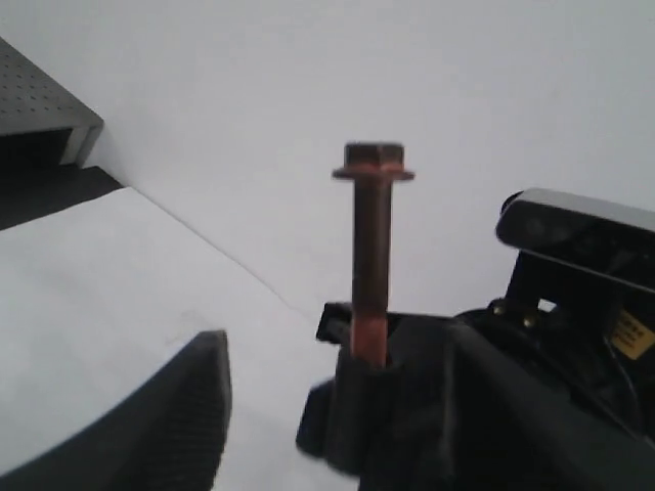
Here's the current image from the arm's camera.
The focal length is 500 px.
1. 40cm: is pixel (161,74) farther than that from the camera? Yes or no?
yes
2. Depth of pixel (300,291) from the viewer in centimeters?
75.3cm
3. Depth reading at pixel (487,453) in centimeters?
9.5cm
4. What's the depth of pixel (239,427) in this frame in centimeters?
54.5cm
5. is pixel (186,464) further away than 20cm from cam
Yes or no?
no
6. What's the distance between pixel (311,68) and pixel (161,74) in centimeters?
21.9cm
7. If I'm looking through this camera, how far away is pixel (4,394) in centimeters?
42.4cm
